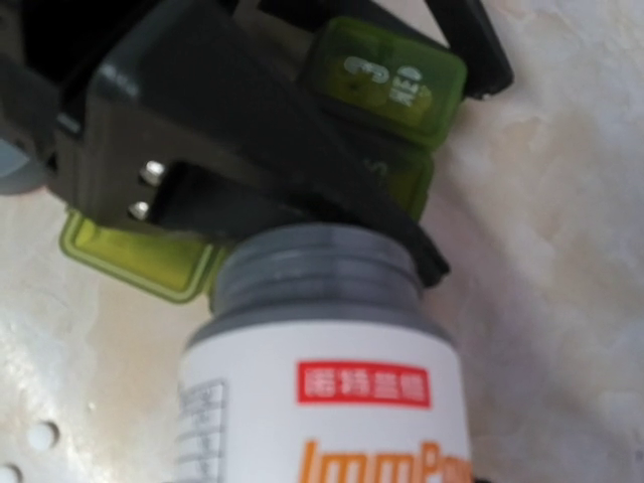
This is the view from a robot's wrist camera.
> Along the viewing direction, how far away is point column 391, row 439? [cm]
6.5 centimetres
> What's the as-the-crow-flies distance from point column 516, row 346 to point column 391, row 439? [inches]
3.5 inches
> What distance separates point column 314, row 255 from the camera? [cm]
8.4 centimetres
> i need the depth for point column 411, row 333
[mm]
75 millimetres
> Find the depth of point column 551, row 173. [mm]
150 millimetres
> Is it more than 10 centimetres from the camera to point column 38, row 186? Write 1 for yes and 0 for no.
1
